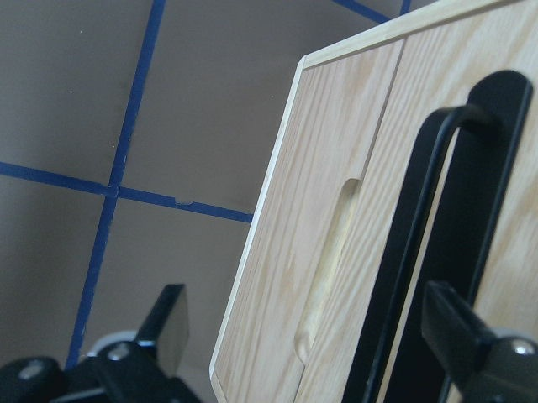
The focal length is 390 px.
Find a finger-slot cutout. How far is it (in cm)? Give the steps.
Position in the image: (332, 269)
Endpoints: (298, 357), (355, 179)
Size in pixels = √((355 − 298)² + (357 − 179)²) = 187 px
Physical size ≈ 12.4 cm
Depth = focal length × physical size ÷ size in pixels = 390 × 12.4 ÷ 187 = 25.9 cm
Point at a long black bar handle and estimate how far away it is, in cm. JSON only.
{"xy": [416, 244], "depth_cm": 15.2}
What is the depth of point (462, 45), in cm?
19.1
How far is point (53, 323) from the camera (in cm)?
34.3
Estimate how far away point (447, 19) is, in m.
0.21
